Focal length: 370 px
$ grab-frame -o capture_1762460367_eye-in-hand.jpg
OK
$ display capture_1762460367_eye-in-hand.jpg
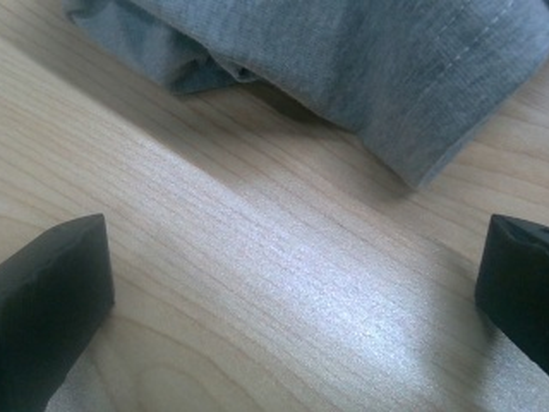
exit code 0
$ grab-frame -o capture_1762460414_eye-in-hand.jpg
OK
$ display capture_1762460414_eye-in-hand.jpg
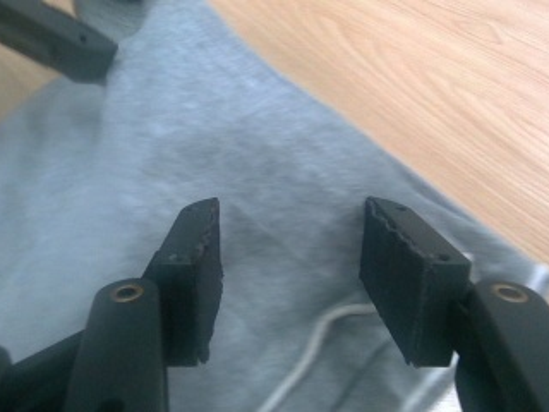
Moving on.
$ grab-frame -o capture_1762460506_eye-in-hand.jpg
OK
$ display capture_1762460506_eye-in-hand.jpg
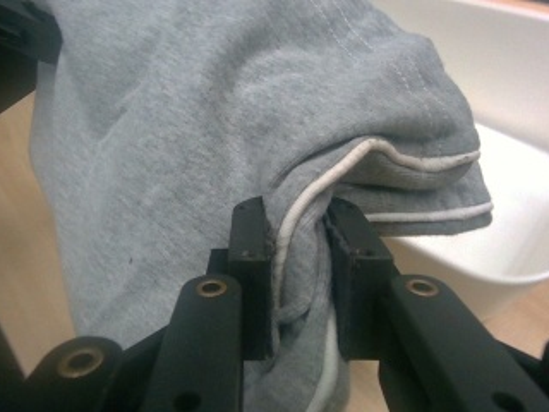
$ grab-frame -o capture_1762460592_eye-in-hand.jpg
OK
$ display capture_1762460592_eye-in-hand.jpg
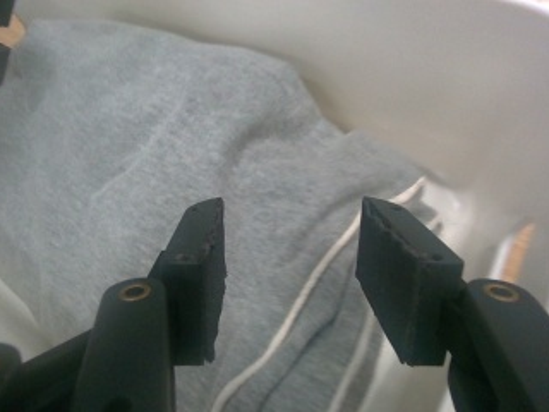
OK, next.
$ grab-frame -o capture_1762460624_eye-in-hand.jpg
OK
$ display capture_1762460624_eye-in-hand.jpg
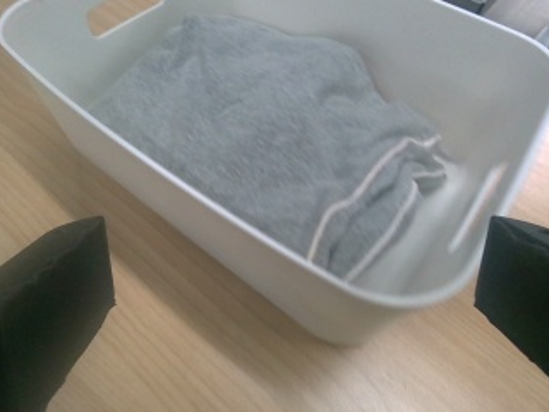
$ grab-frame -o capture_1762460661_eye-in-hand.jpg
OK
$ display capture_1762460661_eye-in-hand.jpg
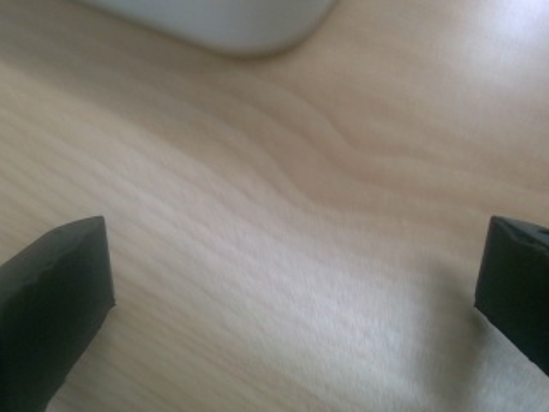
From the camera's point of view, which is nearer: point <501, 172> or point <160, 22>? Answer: Point <501, 172>
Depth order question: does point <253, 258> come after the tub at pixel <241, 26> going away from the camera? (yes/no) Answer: No
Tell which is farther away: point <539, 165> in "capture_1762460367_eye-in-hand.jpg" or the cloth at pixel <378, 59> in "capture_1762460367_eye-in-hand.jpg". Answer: Point <539, 165> in "capture_1762460367_eye-in-hand.jpg"
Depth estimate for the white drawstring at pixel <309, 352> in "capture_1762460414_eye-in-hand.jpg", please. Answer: Approximately 12.5cm
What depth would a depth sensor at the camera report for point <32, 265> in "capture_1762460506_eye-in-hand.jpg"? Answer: Approximately 33.8cm
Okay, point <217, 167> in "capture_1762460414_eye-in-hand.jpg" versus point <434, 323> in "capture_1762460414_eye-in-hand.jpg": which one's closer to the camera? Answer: Point <434, 323> in "capture_1762460414_eye-in-hand.jpg"
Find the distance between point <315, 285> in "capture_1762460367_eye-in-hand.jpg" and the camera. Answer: Approximately 9.8cm
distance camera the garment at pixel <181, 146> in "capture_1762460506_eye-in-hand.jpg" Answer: Approximately 10.6cm
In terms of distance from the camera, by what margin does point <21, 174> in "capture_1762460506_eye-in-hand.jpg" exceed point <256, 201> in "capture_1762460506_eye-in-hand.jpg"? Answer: Approximately 31.8cm
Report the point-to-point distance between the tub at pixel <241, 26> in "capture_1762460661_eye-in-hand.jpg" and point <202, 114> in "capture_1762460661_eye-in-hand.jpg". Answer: Approximately 4.9cm
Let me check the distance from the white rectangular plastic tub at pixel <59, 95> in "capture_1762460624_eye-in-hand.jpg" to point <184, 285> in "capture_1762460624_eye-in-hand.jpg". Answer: Approximately 12.2cm
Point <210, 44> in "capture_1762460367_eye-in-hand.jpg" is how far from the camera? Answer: Approximately 8.9cm
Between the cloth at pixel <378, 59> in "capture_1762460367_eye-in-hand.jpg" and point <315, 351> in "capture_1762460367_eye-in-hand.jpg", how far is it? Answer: Approximately 7.5cm
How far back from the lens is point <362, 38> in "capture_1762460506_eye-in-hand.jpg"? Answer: Approximately 11.4cm
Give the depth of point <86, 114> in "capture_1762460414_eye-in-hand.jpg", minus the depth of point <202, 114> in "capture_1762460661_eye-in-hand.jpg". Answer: 7.7cm
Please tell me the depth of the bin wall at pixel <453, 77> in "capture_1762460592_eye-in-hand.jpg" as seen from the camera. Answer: Approximately 16.4cm
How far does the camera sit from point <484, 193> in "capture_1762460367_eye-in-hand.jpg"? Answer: Approximately 11.2cm
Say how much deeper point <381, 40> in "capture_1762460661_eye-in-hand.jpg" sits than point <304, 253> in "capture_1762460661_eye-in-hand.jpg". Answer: Approximately 4.3cm
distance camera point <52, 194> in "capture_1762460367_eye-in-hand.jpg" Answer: Approximately 10.7cm
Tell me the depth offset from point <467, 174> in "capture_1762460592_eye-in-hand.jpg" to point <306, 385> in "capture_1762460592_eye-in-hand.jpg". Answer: Approximately -9.0cm
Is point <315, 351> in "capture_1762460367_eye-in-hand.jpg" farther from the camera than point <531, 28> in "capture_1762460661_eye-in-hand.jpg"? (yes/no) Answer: No
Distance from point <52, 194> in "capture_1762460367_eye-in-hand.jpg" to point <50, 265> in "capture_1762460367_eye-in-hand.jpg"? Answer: Approximately 5.3cm
